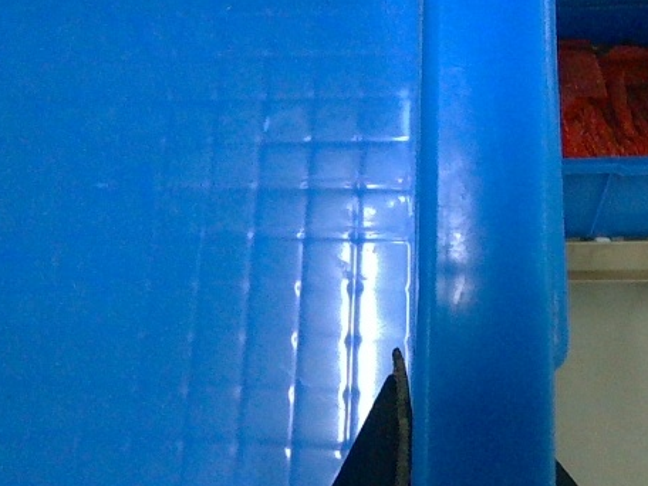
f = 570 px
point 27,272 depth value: 25.3 centimeters
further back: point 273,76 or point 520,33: point 273,76
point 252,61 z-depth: 26.5 centimeters
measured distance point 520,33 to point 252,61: 20.7 centimeters
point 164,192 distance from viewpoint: 25.3 centimeters
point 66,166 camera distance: 26.3 centimeters
